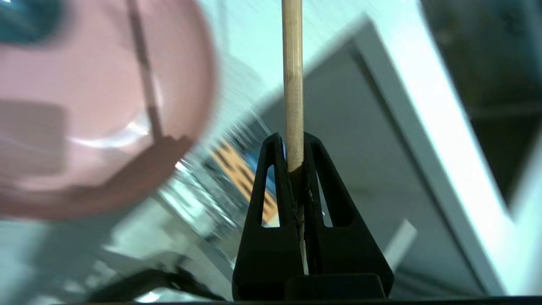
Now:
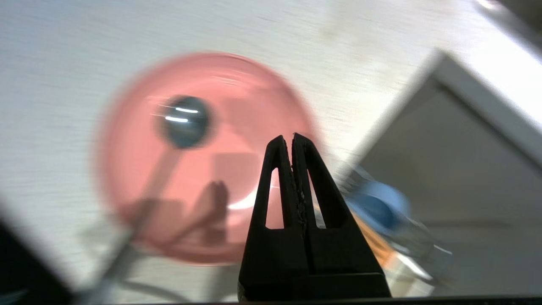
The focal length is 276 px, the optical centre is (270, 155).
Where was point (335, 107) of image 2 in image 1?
[250, 47]
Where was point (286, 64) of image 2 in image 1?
out of view
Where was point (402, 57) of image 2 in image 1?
[330, 12]
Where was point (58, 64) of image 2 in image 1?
out of view
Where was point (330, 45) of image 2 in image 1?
out of view
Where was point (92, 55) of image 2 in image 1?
out of view
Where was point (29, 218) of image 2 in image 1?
out of view
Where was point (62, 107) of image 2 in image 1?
out of view
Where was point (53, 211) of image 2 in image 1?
out of view
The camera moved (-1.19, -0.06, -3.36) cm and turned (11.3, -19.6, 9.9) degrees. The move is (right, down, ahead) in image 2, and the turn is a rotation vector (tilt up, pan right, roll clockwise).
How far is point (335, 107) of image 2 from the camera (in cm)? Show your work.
Match in image 1: (250, 47)
Lens distortion: small
Without the rotation = (250, 47) rotated by (-11.3, 19.6, -9.9) degrees = (331, 101)
Parallax in y = 101 − 107 = -6 px, too small to triangulate
Depth by eye ≈ 31.2 cm
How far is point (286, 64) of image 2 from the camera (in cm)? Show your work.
Match in image 1: out of view, so can't triangulate
Depth by eye ≈ 32.1 cm
